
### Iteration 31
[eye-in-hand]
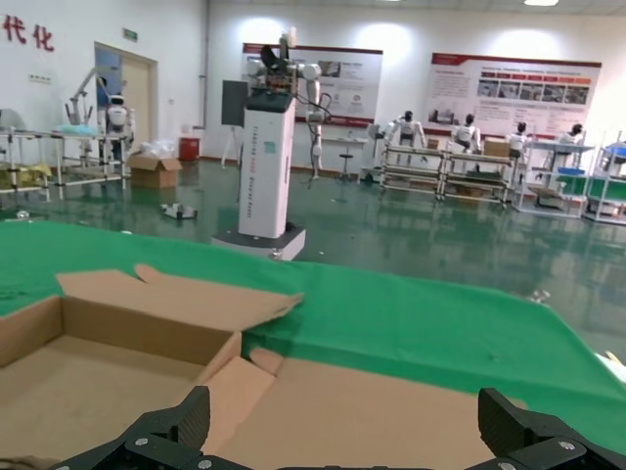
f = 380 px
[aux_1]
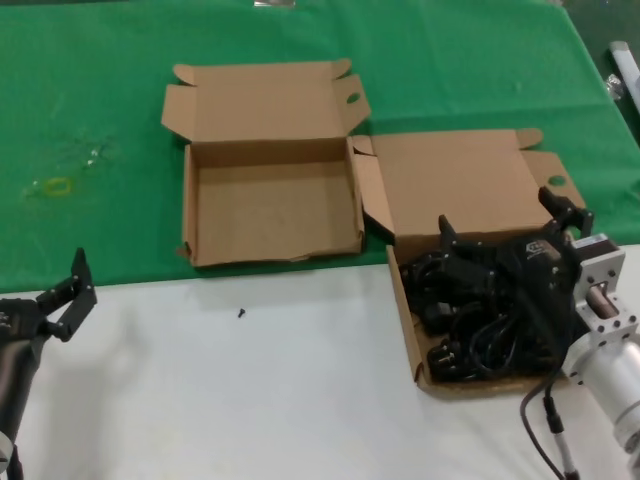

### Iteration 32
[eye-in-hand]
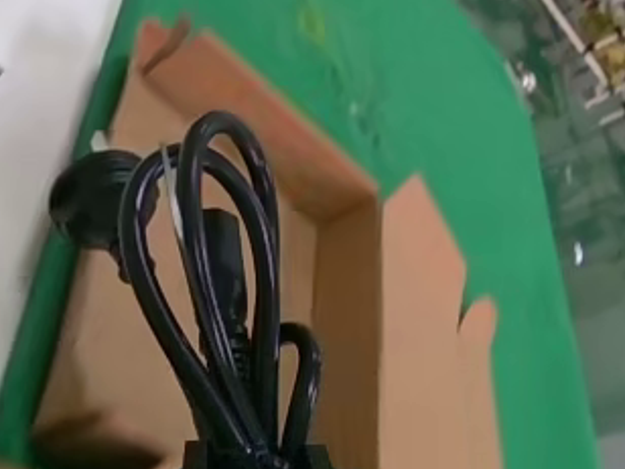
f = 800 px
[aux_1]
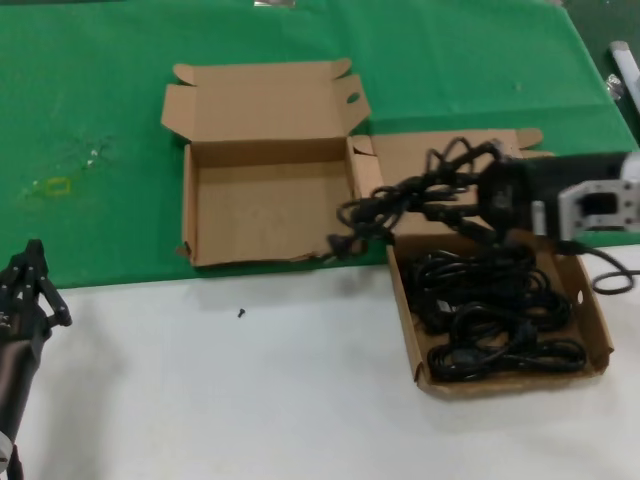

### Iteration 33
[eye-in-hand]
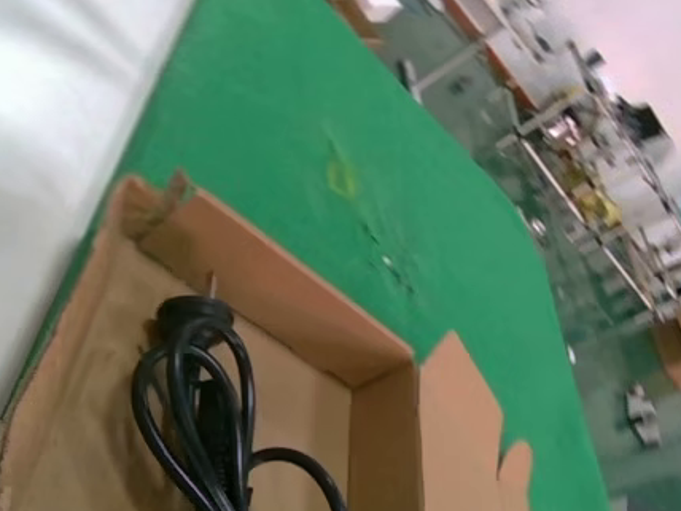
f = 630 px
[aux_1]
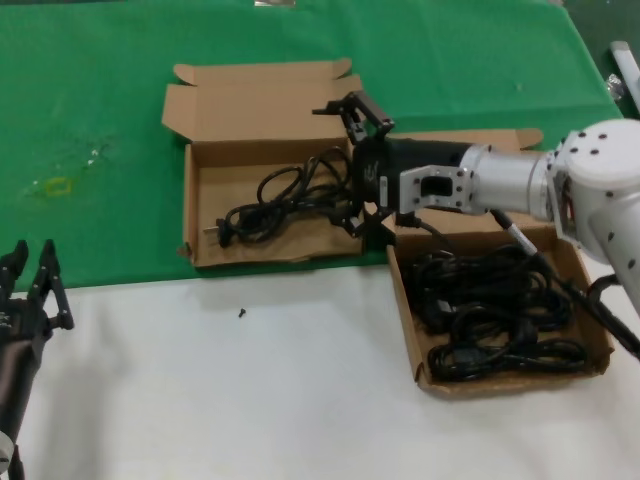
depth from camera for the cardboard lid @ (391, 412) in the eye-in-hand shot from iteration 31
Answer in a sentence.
From where the picture was taken, the cardboard lid @ (391, 412) in the eye-in-hand shot from iteration 31 is about 40.0 centimeters away.
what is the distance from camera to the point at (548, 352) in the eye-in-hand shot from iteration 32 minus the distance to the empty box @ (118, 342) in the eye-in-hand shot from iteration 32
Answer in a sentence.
Seen from the camera, the point at (548, 352) in the eye-in-hand shot from iteration 32 lies further off than the empty box @ (118, 342) in the eye-in-hand shot from iteration 32 by about 46.5 centimeters.
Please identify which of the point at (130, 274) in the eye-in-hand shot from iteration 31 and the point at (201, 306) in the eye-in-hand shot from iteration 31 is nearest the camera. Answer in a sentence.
From the camera's viewpoint, the closer of the point at (130, 274) in the eye-in-hand shot from iteration 31 and the point at (201, 306) in the eye-in-hand shot from iteration 31 is the point at (201, 306) in the eye-in-hand shot from iteration 31.
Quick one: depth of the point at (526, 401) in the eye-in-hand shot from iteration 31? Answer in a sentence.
Measured from the camera, the point at (526, 401) in the eye-in-hand shot from iteration 31 is 44.5 centimeters away.
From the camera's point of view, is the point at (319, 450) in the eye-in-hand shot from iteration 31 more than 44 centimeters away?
no
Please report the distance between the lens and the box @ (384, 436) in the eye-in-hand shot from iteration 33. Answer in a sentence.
From the lens, the box @ (384, 436) in the eye-in-hand shot from iteration 33 is about 37.2 centimeters away.
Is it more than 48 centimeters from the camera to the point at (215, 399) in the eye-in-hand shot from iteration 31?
no
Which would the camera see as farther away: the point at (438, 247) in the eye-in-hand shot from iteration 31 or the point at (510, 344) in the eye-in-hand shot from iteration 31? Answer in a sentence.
When the point at (438, 247) in the eye-in-hand shot from iteration 31 and the point at (510, 344) in the eye-in-hand shot from iteration 31 are compared by camera distance, the farther is the point at (438, 247) in the eye-in-hand shot from iteration 31.
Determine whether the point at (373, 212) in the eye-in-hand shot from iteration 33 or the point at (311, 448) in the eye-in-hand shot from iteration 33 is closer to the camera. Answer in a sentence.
Of the point at (373, 212) in the eye-in-hand shot from iteration 33 and the point at (311, 448) in the eye-in-hand shot from iteration 33, nearest the camera position is the point at (311, 448) in the eye-in-hand shot from iteration 33.
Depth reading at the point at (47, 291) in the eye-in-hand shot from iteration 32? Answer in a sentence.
The camera is separated from the point at (47, 291) in the eye-in-hand shot from iteration 32 by 36.1 centimeters.
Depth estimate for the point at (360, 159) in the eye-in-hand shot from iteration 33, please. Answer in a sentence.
The point at (360, 159) in the eye-in-hand shot from iteration 33 lies at roughly 59.8 centimeters from the camera.
